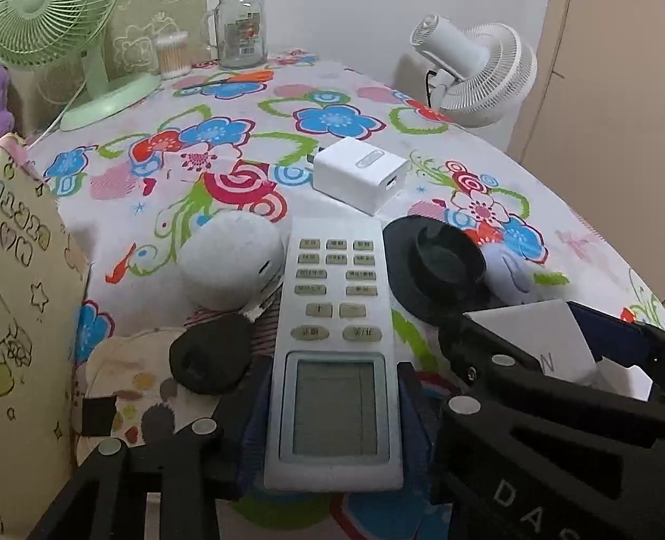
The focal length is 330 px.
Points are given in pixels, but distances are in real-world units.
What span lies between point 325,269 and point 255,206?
0.264ft

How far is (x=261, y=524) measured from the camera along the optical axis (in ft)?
0.280

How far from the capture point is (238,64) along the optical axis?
1.346ft

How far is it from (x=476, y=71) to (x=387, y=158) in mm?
586

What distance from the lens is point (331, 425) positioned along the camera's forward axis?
9.6 cm

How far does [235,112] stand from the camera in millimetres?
292

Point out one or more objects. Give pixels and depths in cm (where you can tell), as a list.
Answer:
- glass jar [242,29]
- white egg-shaped case [232,259]: 13.8 cm
- green fan [55,3]
- white remote control [335,283]: 13.1 cm
- cotton-swab box [171,53]: 38.8 cm

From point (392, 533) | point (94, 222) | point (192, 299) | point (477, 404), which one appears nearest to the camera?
point (477, 404)

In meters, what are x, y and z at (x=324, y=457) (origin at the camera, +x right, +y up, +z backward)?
(-0.003, -0.059, -0.090)

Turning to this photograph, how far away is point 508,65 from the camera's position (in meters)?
0.485

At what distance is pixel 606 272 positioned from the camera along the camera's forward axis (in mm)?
170

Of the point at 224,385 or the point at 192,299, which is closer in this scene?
the point at 224,385

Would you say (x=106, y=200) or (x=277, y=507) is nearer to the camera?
(x=277, y=507)

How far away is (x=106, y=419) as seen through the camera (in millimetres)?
96

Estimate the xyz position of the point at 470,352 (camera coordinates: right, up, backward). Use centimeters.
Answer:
(4.7, -2.7, -10.0)

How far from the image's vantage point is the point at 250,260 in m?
0.140

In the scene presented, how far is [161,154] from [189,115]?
0.274ft

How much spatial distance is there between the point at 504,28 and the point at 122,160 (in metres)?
0.765
